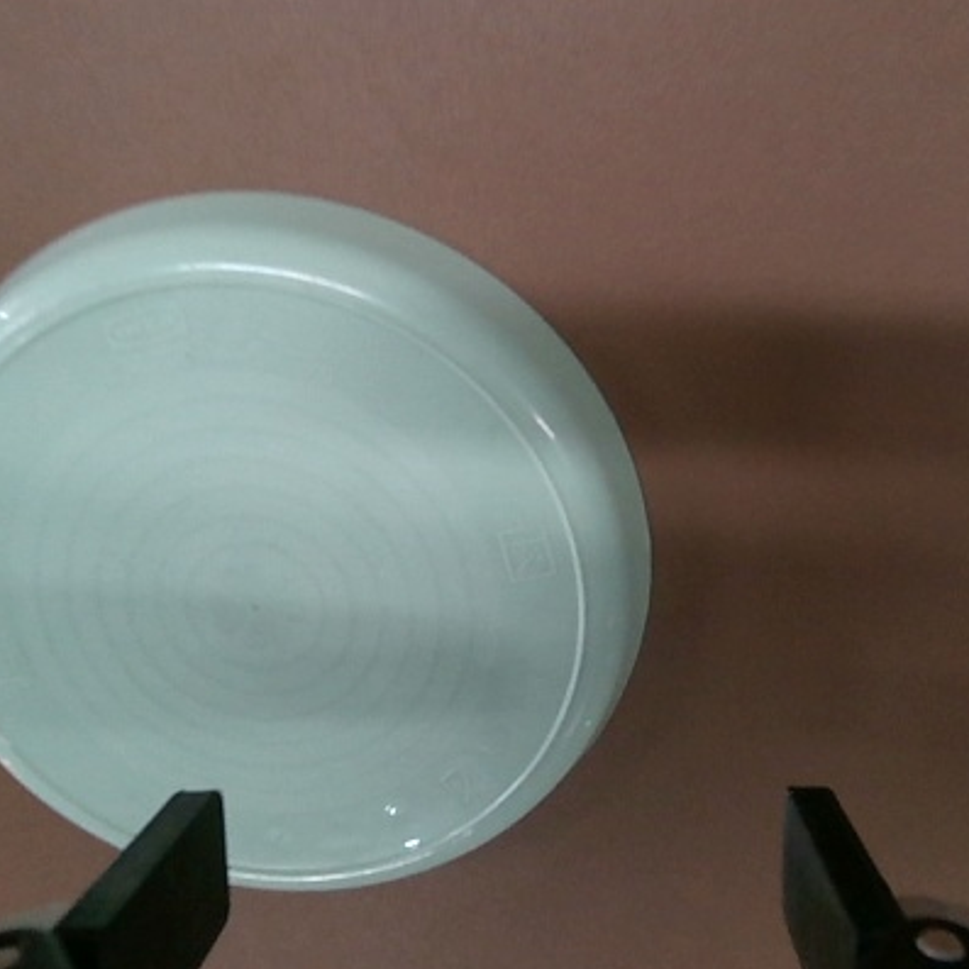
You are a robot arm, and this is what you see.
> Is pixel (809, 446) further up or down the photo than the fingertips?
Up
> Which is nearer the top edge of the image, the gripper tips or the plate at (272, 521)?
The plate at (272, 521)
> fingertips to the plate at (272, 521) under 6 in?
Yep
